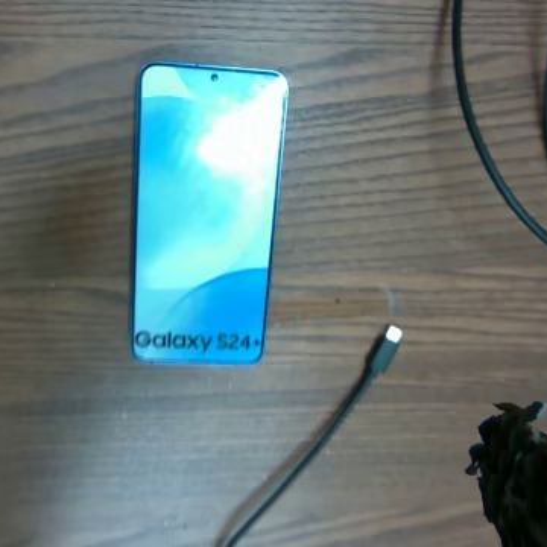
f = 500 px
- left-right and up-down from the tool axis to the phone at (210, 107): left: 0.2 cm and up: 3.9 cm
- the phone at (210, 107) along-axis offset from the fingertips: 18.9 cm
